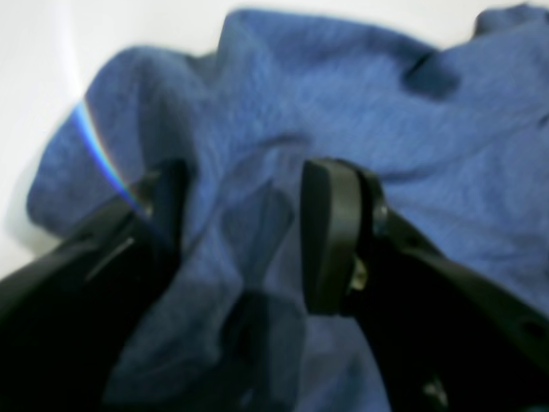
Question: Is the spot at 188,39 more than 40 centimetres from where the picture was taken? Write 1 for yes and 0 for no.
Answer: 0

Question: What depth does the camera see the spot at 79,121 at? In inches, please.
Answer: 5.9 inches from the camera.

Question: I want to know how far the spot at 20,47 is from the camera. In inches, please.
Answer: Roughly 5.9 inches from the viewpoint.

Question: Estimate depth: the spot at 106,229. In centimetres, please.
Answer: Depth: 8.3 centimetres.

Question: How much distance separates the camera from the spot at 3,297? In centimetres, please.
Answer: About 6.0 centimetres.

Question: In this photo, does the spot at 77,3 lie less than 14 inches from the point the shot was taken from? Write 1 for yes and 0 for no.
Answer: 1

